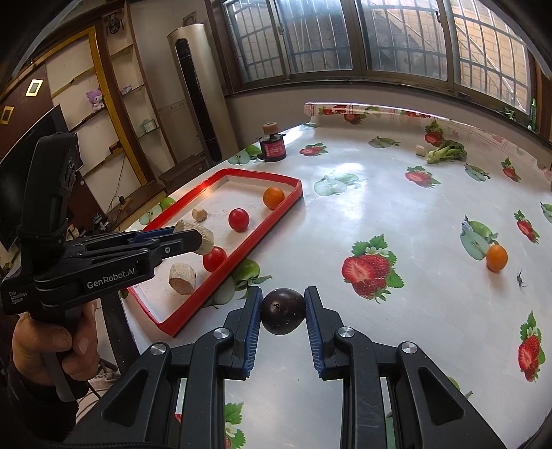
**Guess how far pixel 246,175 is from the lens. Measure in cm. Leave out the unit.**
41.1

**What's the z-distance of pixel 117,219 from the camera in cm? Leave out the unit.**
144.4

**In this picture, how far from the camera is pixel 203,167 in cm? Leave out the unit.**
156.0

